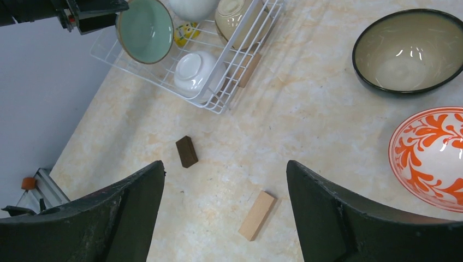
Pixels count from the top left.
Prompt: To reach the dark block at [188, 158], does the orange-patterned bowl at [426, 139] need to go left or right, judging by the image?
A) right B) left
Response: B

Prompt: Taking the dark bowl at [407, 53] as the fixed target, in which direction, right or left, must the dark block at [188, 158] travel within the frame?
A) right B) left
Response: A

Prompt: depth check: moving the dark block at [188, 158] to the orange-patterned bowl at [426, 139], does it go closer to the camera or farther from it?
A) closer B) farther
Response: A

